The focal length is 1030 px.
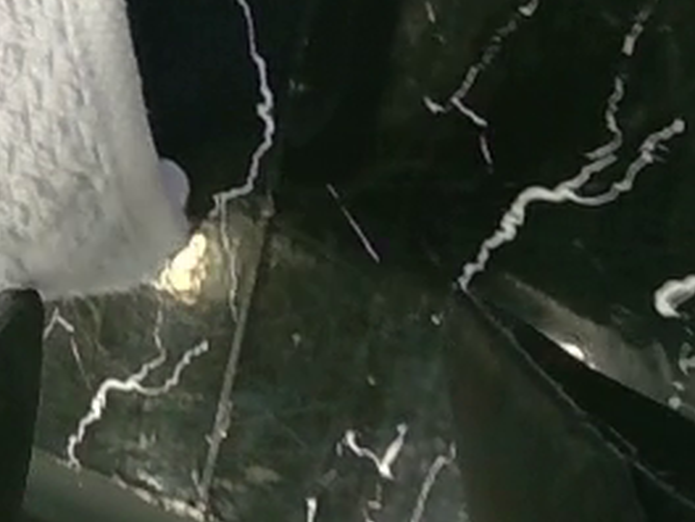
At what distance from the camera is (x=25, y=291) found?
14.2 centimetres

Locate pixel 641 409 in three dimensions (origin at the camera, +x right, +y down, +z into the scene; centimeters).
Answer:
(2.8, 1.4, 10.3)

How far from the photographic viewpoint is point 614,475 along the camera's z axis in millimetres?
88

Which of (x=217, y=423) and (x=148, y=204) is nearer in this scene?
(x=148, y=204)

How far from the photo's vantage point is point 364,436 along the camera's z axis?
0.19m

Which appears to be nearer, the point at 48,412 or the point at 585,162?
the point at 585,162

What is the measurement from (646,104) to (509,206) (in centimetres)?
2.6

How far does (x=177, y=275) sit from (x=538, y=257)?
0.06m

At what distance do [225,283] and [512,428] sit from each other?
77mm

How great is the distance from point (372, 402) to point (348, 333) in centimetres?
1.3

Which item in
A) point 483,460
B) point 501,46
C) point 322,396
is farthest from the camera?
point 322,396

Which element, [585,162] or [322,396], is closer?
[585,162]

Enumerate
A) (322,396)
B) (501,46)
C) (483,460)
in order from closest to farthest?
(483,460)
(501,46)
(322,396)

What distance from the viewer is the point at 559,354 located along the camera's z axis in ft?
0.40

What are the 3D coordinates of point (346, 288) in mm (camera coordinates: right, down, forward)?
(-1, 4, 177)

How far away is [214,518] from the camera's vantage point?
0.657ft

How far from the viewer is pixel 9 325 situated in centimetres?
12.9

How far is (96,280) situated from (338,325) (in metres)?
0.05

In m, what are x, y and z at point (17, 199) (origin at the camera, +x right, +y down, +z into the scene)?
(-0.044, -0.008, 0.135)

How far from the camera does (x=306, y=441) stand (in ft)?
0.62

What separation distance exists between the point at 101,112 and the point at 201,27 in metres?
0.04

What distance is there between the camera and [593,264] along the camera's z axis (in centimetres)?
16.5

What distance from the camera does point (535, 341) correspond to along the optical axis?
0.13m
